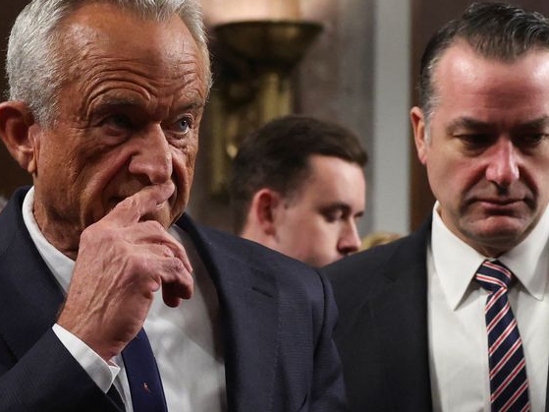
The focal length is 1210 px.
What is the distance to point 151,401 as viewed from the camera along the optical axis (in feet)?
6.16

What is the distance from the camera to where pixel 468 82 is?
106 inches

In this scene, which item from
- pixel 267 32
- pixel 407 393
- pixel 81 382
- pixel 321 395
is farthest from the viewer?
pixel 267 32

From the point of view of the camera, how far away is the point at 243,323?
2.02 meters

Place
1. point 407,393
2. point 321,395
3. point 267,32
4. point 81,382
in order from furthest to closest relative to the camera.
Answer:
1. point 267,32
2. point 407,393
3. point 321,395
4. point 81,382

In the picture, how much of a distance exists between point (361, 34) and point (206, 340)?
4.44 m

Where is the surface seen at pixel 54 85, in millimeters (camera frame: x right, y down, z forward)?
(-338, -186, 1859)

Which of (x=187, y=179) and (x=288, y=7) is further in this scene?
(x=288, y=7)

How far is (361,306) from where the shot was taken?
113 inches

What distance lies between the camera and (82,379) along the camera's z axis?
5.41 feet

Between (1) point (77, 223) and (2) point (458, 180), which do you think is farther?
(2) point (458, 180)

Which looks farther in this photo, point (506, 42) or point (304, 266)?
point (506, 42)

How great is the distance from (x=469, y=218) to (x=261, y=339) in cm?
82

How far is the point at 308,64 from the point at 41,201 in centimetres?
447

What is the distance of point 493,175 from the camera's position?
2607 mm

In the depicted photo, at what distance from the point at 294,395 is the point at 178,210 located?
0.37 metres

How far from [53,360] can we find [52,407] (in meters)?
0.06

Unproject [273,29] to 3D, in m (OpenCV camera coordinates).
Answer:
(0.00, -0.88, 6.07)

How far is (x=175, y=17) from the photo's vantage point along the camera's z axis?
189cm

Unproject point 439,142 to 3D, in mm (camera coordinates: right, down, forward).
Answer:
(374, -145, 2745)

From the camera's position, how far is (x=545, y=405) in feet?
8.38

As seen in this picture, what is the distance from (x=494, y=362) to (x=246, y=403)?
2.76 feet

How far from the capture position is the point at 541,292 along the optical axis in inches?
107
